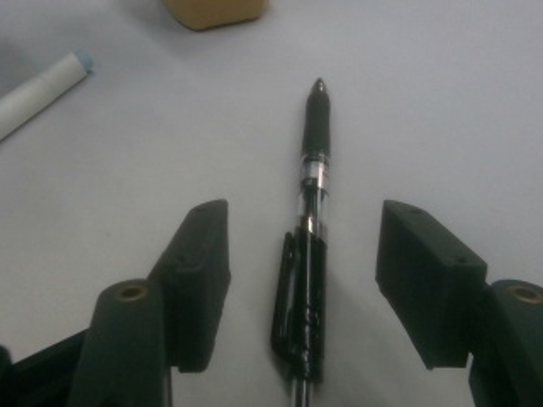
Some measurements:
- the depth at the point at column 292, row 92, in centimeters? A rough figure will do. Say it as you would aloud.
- Eighteen centimetres
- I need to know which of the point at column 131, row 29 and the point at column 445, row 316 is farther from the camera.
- The point at column 131, row 29
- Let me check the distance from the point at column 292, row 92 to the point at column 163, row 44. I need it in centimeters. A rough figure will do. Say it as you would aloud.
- Eight centimetres
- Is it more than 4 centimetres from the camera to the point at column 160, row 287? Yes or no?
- Yes
